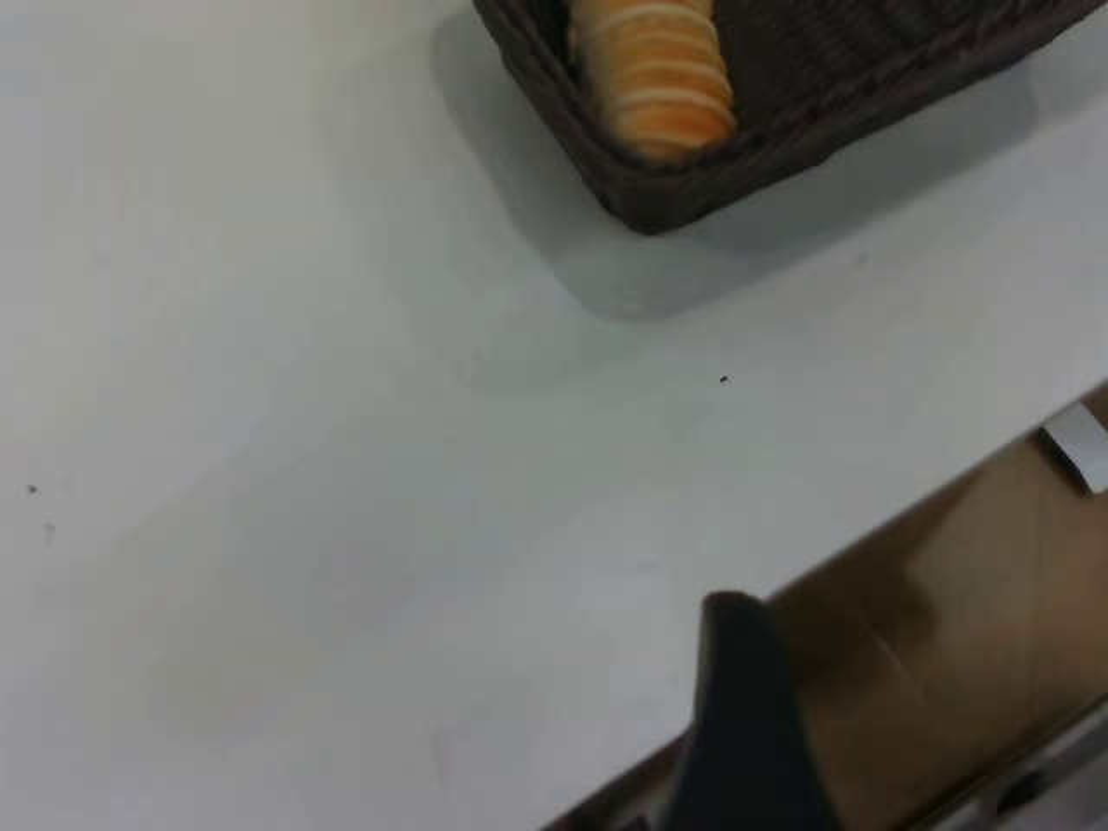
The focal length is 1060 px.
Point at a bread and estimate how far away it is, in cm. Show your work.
Pixel: (648, 52)
Edge pixels: (590, 87), (721, 56)
Size in the image = √((721 − 590)² + (87 − 56)²) = 135 px
True size ≈ 6.0 cm
Depth = focal length × true size ÷ size in the image = 1060 × 6.0 ÷ 135 = 47.1 cm
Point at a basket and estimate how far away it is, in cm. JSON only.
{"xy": [809, 73], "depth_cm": 51.5}
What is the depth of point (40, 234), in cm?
49.8
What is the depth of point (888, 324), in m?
0.469
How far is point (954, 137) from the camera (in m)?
0.503
